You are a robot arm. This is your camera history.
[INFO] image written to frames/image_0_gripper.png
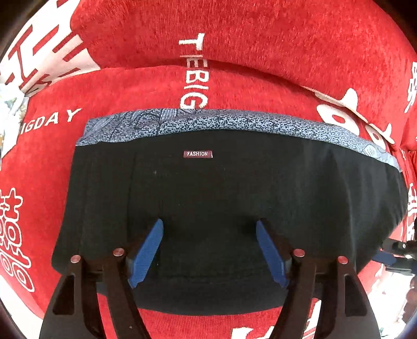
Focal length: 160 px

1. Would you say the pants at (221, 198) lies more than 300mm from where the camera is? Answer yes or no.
No.
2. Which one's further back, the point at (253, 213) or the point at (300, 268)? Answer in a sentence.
The farther one is the point at (253, 213).
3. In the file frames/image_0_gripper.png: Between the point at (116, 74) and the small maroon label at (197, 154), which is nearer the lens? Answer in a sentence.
Pretty sure it's the small maroon label at (197, 154).
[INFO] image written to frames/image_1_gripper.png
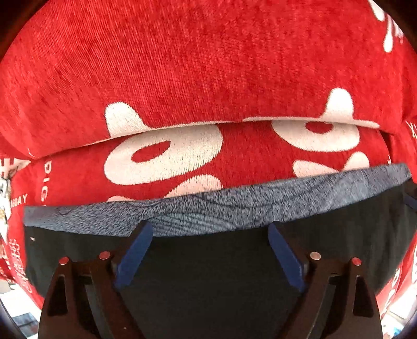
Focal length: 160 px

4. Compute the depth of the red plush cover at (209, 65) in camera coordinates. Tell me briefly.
Maybe 103mm.
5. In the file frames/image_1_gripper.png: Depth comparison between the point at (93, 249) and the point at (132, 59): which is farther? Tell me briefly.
Probably the point at (93, 249).
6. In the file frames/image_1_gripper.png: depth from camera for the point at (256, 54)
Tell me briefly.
Roughly 95mm from the viewpoint.
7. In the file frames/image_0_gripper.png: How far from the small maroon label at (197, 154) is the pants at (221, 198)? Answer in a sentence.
I'd say 50mm.
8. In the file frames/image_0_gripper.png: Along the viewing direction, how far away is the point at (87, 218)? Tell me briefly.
Estimated at 134mm.
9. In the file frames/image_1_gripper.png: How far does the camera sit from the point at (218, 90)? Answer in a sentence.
It's about 120mm away.
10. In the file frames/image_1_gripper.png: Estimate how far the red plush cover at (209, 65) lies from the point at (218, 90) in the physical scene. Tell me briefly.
Estimated: 24mm.
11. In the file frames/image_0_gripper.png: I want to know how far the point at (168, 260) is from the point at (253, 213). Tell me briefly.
Best guess: 88mm.
